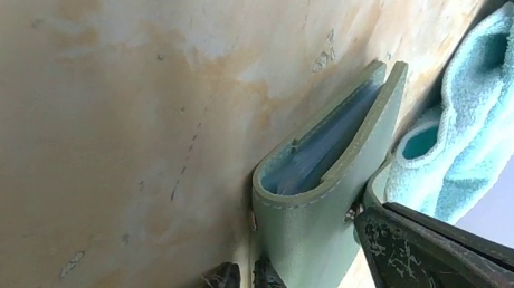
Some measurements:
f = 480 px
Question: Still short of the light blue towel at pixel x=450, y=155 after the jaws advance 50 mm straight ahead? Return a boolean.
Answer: true

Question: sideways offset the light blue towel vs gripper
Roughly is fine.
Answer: right: 117 mm

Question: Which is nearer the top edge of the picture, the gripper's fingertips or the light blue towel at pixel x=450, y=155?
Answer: the light blue towel at pixel x=450, y=155

